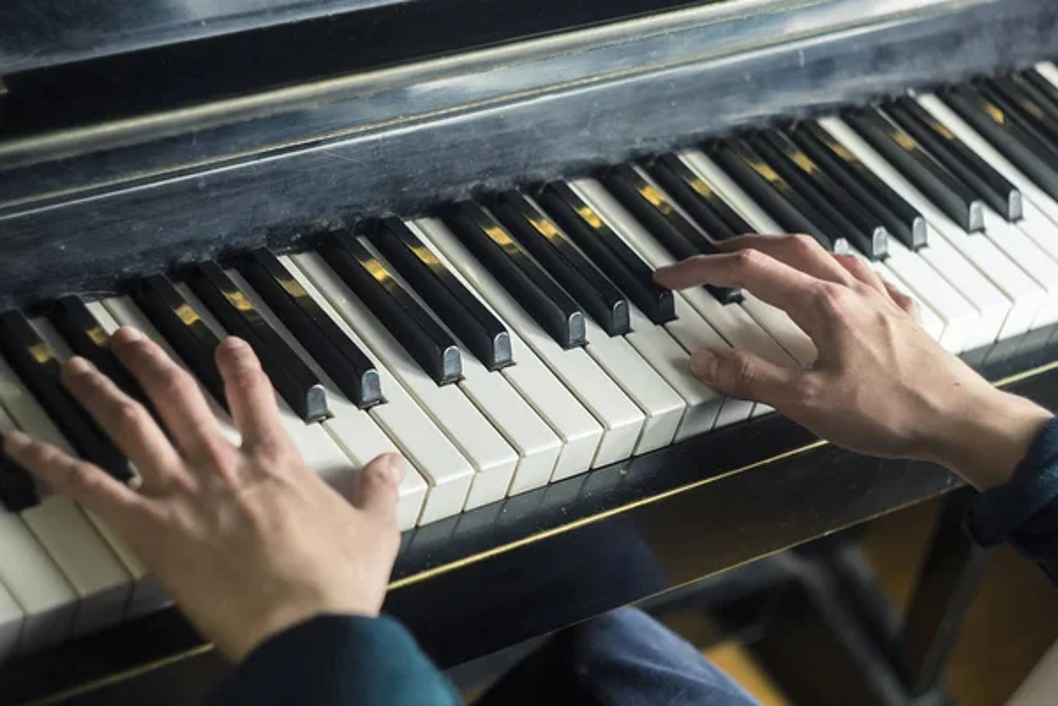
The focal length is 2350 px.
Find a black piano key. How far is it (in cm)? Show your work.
Location: (261, 341)
Endpoints: (196, 265), (325, 417)
Apparent span = sqrt((325 - 196)^2 + (417 - 265)^2) = 199 px
True span: about 9.0 cm
Distance from the camera = focal length * true span / apparent span = 2350 * 9.0 / 199 = 106.3 cm
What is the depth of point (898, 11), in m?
1.274
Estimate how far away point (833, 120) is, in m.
1.306
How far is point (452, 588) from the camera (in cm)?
106.0
